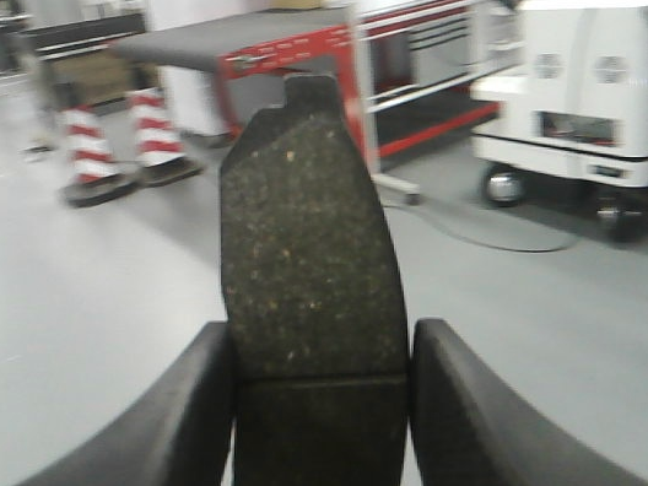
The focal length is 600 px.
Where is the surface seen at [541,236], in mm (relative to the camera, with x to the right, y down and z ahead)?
(804, -26, 2234)

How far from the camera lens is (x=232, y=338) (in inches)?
4.62

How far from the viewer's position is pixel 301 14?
3036 mm

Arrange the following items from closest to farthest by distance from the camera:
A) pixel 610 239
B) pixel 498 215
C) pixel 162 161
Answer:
pixel 610 239 < pixel 498 215 < pixel 162 161

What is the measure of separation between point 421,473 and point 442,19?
2856 mm

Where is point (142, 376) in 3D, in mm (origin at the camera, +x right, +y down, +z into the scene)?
(-524, 385, 1787)

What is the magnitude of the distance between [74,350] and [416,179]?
166.8 centimetres

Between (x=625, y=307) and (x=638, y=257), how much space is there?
31.0cm

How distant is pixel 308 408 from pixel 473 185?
8.869 ft

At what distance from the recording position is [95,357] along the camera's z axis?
1.903 m

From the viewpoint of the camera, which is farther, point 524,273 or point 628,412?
point 524,273

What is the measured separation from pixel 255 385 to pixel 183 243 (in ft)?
8.268

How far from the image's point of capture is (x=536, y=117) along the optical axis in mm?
2160

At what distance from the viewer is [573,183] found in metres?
2.248

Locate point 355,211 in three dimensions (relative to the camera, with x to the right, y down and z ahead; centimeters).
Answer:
(0.6, -0.6, 12.1)

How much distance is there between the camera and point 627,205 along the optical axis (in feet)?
6.808

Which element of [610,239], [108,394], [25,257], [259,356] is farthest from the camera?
[25,257]

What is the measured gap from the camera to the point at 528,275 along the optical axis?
202.3 centimetres

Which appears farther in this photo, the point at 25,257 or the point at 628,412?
the point at 25,257

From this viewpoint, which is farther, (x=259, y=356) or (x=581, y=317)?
(x=581, y=317)

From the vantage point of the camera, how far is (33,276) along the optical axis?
2.469m

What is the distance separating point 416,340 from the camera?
120mm

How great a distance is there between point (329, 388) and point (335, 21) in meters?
2.638
